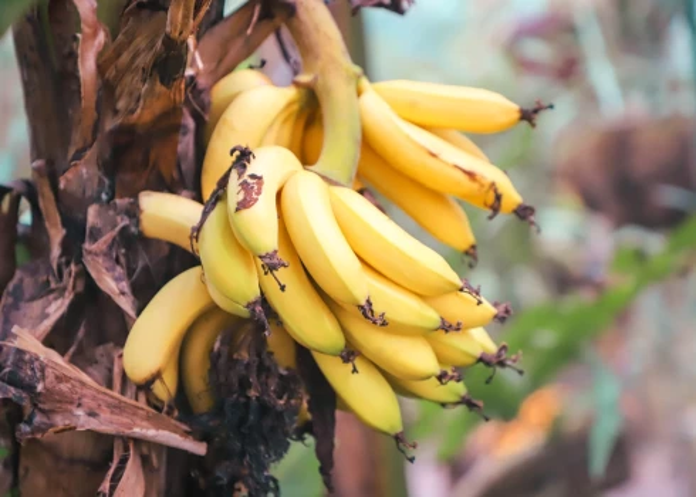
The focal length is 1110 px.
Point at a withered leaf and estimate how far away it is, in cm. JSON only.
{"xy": [110, 252], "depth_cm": 79.6}
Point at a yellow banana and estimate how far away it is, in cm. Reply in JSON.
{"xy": [453, 105], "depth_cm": 84.6}
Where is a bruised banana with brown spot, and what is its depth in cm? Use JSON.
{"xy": [260, 202], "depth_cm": 69.8}
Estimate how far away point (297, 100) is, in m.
0.83
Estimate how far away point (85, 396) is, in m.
0.74
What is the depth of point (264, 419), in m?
0.79
